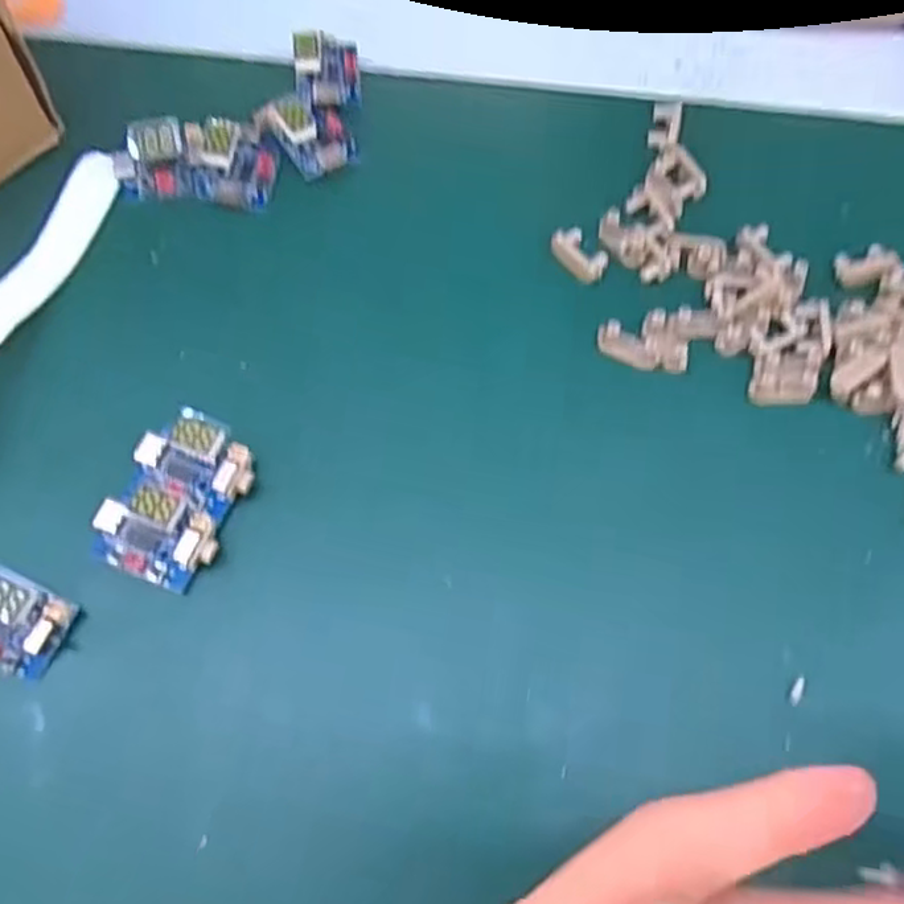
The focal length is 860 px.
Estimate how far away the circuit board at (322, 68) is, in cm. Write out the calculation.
Endpoints: (323, 31), (323, 106)
Real size ≈ 2.6 cm
Size in the image = 106 - 31 = 75 px
Depth = focal length * real size / size in the image = 860 * 2.6 / 75 = 29.8 cm
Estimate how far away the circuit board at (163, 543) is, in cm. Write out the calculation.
Endpoints: (102, 501), (191, 582)
Real size ≈ 3.2 cm
Size in the image = sqrt((191 - 102)^2 + (582 - 501)^2) = 120 px
Depth = focal length * real size / size in the image = 860 * 3.2 / 120 = 22.9 cm
